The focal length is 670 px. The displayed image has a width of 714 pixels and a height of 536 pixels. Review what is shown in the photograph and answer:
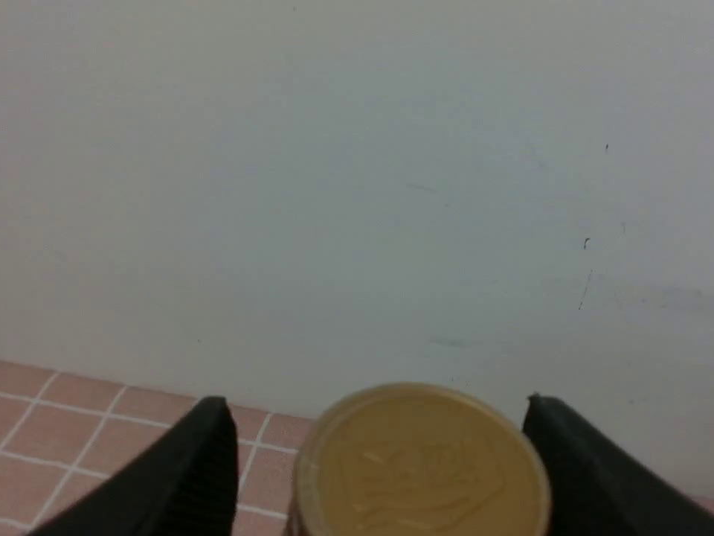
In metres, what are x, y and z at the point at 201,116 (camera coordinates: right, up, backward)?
(-0.074, 0.072, -0.322)

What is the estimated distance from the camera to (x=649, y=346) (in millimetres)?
348

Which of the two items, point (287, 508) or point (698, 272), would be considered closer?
point (698, 272)

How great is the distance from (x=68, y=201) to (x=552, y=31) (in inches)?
10.35

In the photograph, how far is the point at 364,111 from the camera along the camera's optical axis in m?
0.303

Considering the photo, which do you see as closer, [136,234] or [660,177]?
[660,177]

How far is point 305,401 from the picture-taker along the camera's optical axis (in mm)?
430

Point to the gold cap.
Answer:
(420, 462)

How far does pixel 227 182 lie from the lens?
341 millimetres

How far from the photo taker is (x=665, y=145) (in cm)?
28.4

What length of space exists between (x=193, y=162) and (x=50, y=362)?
20.9 centimetres

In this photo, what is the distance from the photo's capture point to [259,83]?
0.305 m

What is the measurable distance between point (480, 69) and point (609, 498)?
22.9 centimetres

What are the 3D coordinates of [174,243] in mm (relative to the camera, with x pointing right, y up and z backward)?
(-101, 14, -372)

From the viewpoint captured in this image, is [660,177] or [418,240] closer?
[660,177]

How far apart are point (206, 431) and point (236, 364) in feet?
1.086

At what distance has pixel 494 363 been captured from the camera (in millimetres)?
377

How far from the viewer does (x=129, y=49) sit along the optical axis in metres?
0.309
